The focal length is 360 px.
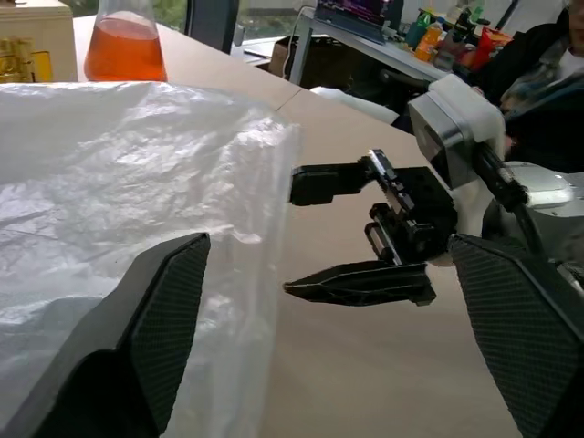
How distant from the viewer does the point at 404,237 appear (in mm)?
209

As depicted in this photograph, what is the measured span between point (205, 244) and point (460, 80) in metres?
0.175

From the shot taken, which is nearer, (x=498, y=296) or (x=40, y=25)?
(x=498, y=296)

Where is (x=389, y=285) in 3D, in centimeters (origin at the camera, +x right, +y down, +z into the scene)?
(5.3, 3.5, 19.7)

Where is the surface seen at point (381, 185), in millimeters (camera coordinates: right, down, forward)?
(56, -23, 224)

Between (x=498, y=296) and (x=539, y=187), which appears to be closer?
(x=498, y=296)

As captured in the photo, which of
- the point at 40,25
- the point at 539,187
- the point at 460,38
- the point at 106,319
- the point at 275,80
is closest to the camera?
the point at 106,319

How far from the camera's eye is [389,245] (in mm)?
218

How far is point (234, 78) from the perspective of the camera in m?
0.589

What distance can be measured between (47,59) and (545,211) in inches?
14.62

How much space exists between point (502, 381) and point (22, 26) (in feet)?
1.166

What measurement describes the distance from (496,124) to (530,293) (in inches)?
5.57

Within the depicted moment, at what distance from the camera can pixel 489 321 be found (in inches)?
3.28

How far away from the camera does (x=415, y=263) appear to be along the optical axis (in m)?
0.205

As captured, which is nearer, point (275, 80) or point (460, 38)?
point (275, 80)

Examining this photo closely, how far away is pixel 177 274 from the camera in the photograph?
7.7 cm

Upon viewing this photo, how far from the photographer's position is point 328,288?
7.51 inches

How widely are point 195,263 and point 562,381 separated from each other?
0.255ft

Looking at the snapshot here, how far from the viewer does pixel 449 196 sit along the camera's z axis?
0.214 m

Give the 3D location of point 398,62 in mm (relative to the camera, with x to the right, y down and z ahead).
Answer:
(367, -551, 1228)

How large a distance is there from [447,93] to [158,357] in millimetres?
193

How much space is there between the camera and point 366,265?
0.659ft

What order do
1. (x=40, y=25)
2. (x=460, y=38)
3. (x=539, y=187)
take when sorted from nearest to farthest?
1. (x=539, y=187)
2. (x=40, y=25)
3. (x=460, y=38)
